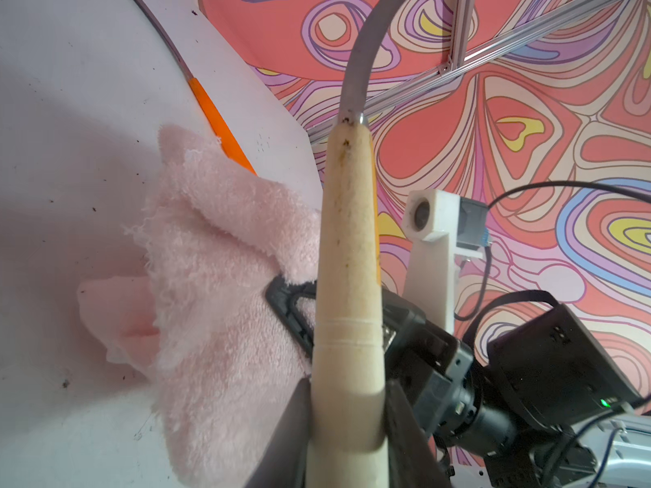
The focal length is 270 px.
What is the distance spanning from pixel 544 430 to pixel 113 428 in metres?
0.276

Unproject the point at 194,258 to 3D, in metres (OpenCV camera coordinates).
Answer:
(-0.064, 0.006, 0.138)

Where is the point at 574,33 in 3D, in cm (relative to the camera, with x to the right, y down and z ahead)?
(62.2, -49.1, 63.3)

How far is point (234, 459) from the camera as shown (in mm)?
137

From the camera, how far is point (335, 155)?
10.5 cm

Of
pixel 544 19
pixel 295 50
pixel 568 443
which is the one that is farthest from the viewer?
pixel 544 19

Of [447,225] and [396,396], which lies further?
[447,225]

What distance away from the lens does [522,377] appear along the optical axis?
174 millimetres

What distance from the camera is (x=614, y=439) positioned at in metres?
0.172

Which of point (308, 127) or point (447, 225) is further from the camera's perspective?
point (308, 127)

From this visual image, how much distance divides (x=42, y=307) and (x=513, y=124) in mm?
871

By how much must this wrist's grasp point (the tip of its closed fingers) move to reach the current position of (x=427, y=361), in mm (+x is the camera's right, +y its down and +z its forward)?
(50, 12, 52)

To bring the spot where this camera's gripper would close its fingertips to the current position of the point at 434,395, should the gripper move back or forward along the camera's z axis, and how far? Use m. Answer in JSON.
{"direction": "forward", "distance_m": 0.038}

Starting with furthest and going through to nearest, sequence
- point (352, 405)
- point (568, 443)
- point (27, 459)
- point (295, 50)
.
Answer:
point (295, 50) > point (568, 443) > point (27, 459) > point (352, 405)

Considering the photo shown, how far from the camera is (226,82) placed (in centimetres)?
43.9

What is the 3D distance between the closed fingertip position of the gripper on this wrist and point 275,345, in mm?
62

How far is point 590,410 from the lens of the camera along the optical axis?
15.6cm

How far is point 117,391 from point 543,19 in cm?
102.9

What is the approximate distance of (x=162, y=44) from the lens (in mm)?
326

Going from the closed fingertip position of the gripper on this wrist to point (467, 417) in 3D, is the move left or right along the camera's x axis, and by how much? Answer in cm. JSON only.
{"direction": "right", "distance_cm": 8.8}

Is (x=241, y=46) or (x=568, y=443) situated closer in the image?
(x=568, y=443)

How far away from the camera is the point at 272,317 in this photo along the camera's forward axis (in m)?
0.149

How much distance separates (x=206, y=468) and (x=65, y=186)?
0.610ft

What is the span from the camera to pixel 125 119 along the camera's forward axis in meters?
0.251

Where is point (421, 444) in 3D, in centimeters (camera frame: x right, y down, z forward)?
(2.2, 4.2, 6.0)

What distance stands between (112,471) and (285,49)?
0.652 m

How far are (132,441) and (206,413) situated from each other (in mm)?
92
